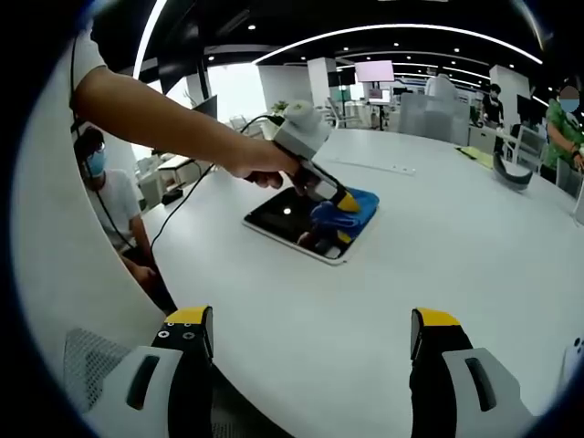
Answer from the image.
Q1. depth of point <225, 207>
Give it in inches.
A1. The camera is 17.9 inches from point <225, 207>.

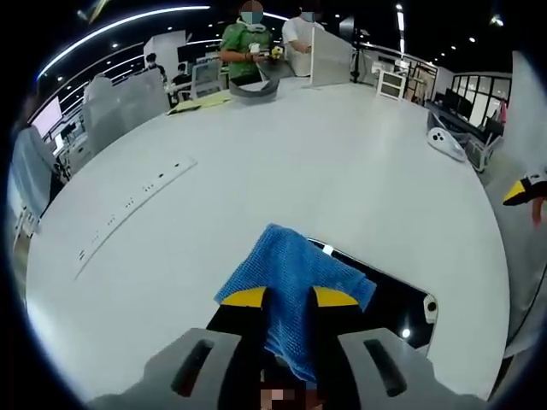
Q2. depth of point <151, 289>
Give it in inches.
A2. The camera is 5.1 inches from point <151, 289>.

